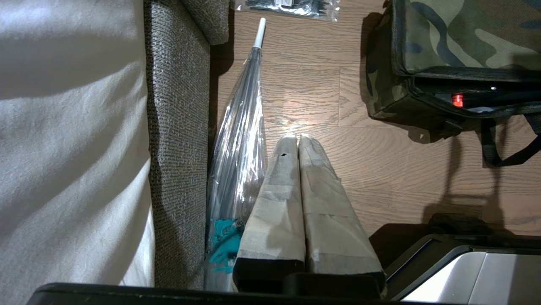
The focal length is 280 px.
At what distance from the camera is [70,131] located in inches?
6.51

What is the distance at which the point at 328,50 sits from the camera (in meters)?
0.59

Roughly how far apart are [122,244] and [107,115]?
103mm

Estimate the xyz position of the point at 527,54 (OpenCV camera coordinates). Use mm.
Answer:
(398, -158, 423)

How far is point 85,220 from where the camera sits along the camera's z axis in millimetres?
182

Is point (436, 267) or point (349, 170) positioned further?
point (349, 170)

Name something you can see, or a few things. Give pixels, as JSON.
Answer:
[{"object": "folded clear umbrella", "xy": [241, 140]}]

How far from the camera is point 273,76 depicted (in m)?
0.59

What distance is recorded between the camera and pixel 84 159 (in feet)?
0.58

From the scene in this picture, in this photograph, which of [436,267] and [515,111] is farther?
[515,111]

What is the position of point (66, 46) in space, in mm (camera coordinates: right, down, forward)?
(-125, -66, 164)

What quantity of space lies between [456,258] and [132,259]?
37.2 cm

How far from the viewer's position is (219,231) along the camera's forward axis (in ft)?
1.70

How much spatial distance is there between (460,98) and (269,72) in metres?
0.36

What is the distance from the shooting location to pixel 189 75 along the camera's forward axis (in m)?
0.37

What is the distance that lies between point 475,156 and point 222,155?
539 millimetres

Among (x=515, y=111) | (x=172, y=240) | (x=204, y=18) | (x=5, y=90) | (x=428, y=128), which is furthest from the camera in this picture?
(x=428, y=128)

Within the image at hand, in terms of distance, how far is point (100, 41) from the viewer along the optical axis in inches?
7.61
